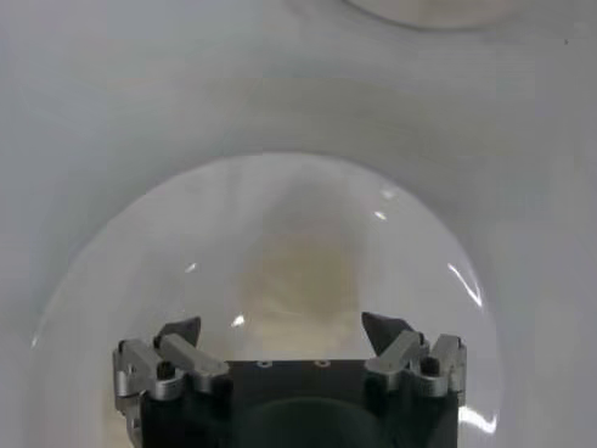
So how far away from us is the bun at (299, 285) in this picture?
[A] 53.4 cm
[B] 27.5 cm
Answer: [B]
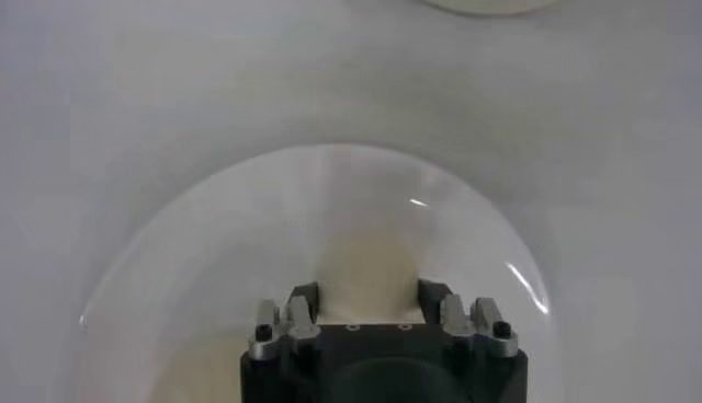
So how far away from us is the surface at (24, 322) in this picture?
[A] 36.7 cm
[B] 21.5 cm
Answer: [B]
